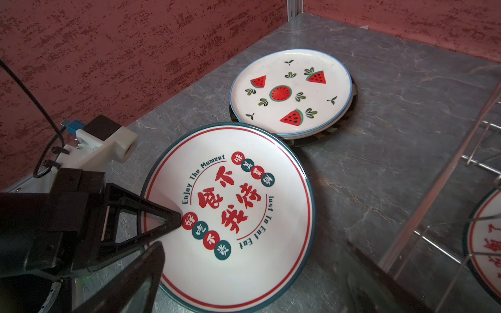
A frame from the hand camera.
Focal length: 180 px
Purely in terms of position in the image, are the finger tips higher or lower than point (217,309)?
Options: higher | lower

higher

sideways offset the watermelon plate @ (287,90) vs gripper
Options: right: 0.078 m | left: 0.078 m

right: 0.078 m

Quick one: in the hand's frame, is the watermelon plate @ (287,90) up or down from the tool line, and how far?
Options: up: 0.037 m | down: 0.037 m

up: 0.037 m

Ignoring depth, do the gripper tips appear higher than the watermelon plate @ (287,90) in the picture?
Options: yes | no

no

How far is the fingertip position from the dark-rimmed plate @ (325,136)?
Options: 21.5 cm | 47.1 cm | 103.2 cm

21.5 cm

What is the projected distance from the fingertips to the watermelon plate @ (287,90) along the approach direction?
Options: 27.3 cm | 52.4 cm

27.3 cm

